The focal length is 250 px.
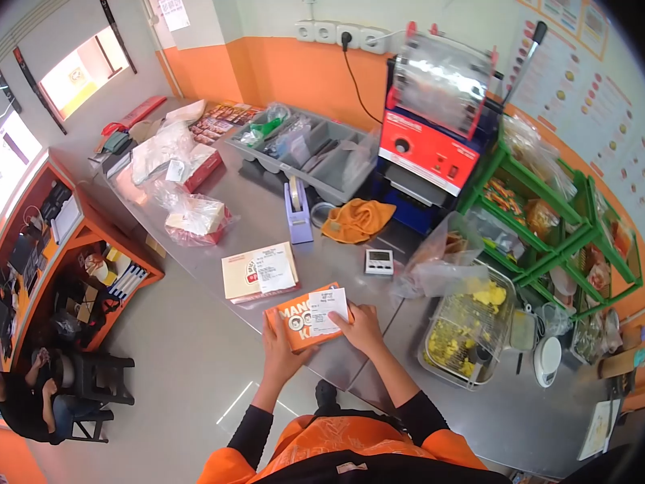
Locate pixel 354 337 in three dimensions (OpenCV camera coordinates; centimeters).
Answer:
(6.6, 18.8, 46.2)

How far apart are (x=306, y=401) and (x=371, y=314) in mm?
1009

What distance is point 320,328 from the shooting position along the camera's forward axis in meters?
0.499

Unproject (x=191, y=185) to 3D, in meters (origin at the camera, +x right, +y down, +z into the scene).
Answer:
(-0.450, -0.202, 0.765)

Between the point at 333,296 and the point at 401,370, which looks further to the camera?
the point at 333,296

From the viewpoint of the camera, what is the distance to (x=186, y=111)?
1.012 m

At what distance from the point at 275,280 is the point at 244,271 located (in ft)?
0.273

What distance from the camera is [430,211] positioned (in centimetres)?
70.8

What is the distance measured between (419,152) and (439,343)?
430 millimetres

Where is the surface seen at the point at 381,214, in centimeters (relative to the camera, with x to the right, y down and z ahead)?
(15.6, -7.4, 65.1)

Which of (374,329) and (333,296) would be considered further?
(333,296)

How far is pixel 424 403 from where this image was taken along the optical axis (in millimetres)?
366

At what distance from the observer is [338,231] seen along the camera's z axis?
0.673 meters

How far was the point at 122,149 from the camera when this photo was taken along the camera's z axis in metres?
1.020

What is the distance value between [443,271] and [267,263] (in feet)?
1.286

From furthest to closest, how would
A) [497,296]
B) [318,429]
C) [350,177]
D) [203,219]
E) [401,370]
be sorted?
1. [350,177]
2. [203,219]
3. [497,296]
4. [401,370]
5. [318,429]

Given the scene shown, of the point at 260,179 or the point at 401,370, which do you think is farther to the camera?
the point at 260,179

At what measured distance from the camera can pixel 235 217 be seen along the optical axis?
0.709 metres

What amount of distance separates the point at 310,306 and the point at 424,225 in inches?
15.68

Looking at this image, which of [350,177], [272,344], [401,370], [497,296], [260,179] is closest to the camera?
[401,370]

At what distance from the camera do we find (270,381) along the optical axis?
41.2cm

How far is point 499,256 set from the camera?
0.567 meters

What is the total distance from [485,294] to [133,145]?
1.737 m
